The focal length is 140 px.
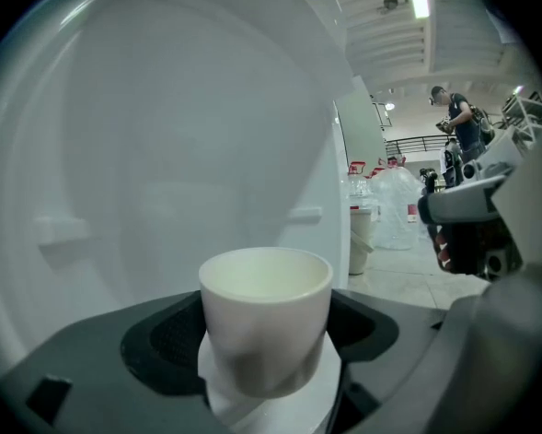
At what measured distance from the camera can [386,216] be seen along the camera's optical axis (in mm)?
674

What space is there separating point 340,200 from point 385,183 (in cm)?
82.3

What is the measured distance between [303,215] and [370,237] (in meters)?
0.388

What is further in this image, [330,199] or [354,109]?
[354,109]

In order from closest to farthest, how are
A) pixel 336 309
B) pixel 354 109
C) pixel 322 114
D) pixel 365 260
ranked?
pixel 336 309
pixel 322 114
pixel 365 260
pixel 354 109

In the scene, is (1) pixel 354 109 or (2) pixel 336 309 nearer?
(2) pixel 336 309

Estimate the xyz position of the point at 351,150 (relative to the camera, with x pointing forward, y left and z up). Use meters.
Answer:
(1.361, -0.905, 0.740)

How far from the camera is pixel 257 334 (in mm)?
64

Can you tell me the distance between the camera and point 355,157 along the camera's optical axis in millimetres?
1342

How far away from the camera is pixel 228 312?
0.065 m

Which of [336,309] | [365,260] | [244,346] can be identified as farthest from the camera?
[365,260]

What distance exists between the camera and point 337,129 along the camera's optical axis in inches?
6.32

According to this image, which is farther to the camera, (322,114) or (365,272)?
(365,272)

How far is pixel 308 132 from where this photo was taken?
16.3 centimetres

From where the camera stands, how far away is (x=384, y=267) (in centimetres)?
45.1

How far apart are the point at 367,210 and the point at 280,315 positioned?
47.0 cm

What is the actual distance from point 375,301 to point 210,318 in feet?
0.369

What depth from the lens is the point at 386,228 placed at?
67.3 cm

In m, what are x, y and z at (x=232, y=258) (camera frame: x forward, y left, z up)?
(0.103, 0.030, -0.032)

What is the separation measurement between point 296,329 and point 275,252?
5.8 cm

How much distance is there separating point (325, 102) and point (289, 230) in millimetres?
179

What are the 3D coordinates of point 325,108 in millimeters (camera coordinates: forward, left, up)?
(149, -71, 140)

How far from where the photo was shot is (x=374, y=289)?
32.8cm
